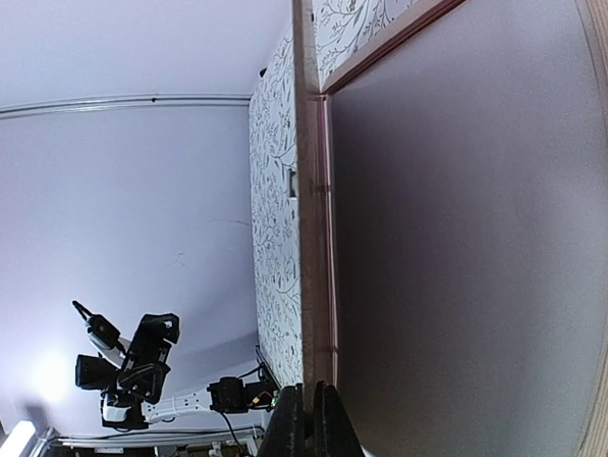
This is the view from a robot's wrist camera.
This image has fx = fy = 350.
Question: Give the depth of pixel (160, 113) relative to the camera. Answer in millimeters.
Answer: Its depth is about 901 millimeters.

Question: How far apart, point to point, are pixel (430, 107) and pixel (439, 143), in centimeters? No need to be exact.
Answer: Just about 3 centimeters.

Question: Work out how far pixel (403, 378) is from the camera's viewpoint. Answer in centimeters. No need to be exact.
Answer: 27 centimeters.

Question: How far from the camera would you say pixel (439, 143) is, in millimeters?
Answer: 220 millimeters, roughly.

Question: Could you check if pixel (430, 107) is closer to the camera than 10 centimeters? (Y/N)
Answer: N

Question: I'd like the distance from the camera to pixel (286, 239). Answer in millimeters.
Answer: Somewhere near 606 millimeters.

